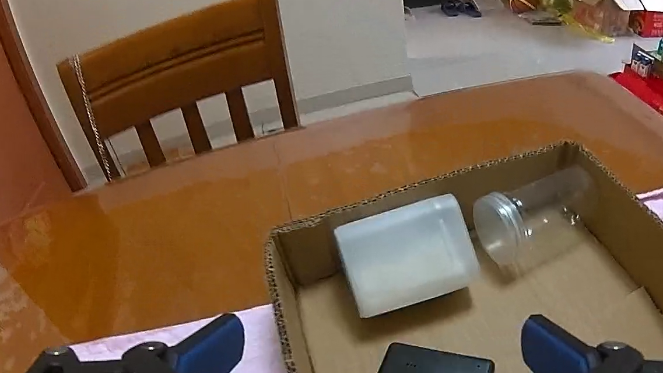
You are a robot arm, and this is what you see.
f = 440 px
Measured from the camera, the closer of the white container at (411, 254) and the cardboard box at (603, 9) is the white container.
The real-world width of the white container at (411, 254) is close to 0.08 m.
